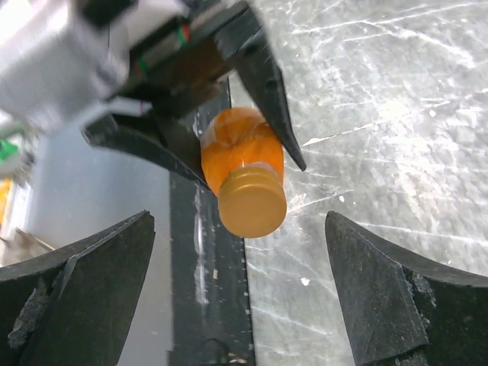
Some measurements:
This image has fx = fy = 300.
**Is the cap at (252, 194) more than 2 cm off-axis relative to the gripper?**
no

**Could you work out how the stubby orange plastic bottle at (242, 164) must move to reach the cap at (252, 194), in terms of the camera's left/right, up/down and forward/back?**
right by 0.6 cm / down by 1.8 cm / back by 1.9 cm

